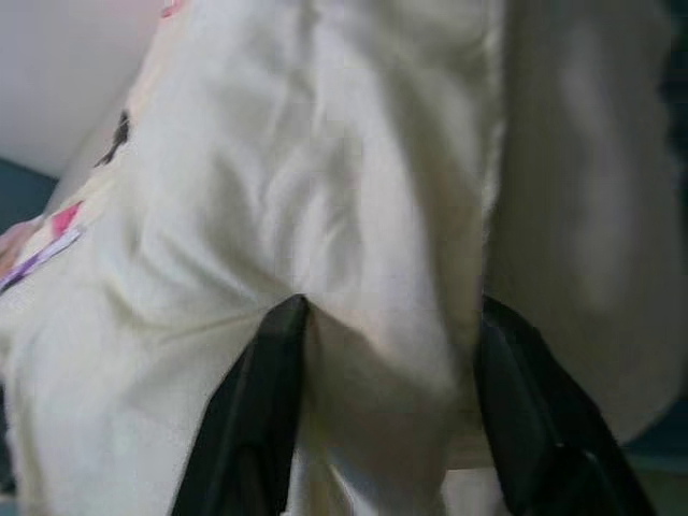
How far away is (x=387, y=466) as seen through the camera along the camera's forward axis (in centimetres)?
8.8

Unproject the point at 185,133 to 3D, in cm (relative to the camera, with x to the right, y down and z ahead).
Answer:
(-4.7, -3.6, 12.8)

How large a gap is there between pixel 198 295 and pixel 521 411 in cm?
8.1

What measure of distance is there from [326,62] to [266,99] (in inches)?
0.76

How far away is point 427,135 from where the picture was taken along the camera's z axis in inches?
3.94

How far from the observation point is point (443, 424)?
0.088 metres

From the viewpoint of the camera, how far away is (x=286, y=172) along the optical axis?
0.112 m

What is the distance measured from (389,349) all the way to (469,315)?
0.059 ft

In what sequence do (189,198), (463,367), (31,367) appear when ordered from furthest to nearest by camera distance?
(31,367) > (189,198) > (463,367)

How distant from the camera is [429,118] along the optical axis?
3.98 inches

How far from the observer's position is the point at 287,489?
0.080 metres

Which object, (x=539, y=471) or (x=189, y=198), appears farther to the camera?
(x=189, y=198)

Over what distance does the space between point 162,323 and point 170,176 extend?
4.2cm

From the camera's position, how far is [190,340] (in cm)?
11.1

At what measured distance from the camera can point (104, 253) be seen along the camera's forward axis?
0.141 m

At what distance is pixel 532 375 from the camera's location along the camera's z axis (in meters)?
0.075

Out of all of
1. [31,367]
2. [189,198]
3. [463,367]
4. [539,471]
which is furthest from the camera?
[31,367]

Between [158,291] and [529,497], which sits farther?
[158,291]

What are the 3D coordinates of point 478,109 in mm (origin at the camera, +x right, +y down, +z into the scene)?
(31, -34, 102)

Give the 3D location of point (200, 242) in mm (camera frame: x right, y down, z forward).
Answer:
(-39, -3, 116)

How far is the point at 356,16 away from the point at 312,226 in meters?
0.057

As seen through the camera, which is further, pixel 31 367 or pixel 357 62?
pixel 31 367
